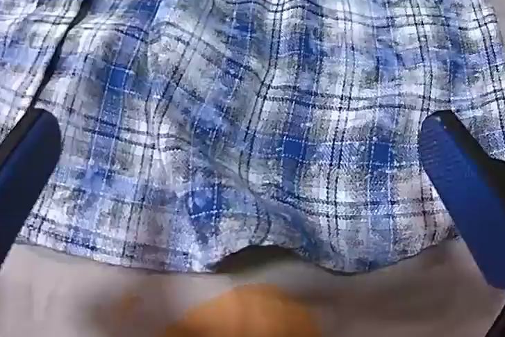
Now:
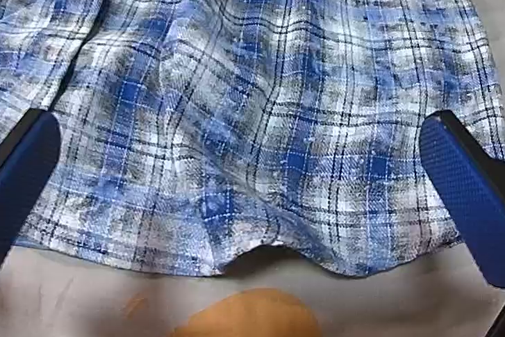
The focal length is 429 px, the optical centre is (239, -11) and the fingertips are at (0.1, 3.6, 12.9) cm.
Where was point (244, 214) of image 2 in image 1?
[233, 211]
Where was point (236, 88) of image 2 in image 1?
[228, 72]
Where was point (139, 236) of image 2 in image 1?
[128, 231]
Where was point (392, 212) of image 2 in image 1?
[395, 203]
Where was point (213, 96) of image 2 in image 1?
[203, 81]
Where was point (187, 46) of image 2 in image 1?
[174, 29]
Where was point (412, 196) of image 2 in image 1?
[416, 185]
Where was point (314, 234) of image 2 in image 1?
[310, 228]
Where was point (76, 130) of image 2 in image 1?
[62, 120]
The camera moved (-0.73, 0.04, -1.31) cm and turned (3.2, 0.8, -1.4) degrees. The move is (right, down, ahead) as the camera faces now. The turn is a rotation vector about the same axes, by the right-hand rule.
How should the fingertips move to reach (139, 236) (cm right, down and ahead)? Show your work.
Same point in image 1: (128, 231)
Lens distortion: too large to triangulate
Estimated depth ≈ 15.6 cm
Right of the camera ≈ -4.2 cm
Down from the camera ≈ 10.5 cm
From the fingertips = (right, down, depth) - fingertips = (-4.2, 10.5, 15.6) - (0.1, 3.6, 12.9) = (-4.3, 6.9, 2.7) cm
If I closed now, would that point be between the fingertips? no
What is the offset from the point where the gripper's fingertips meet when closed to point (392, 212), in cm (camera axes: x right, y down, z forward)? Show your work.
Same point in image 1: (395, 203)
Lens distortion: too large to triangulate
Estimated depth ≈ 16.6 cm
Right of the camera ≈ 6.9 cm
Down from the camera ≈ 10.1 cm
From the fingertips = (right, down, depth) - fingertips = (6.9, 10.1, 16.6) - (0.1, 3.6, 12.9) = (6.8, 6.5, 3.7) cm
If I closed now, would that point be between the fingertips? no
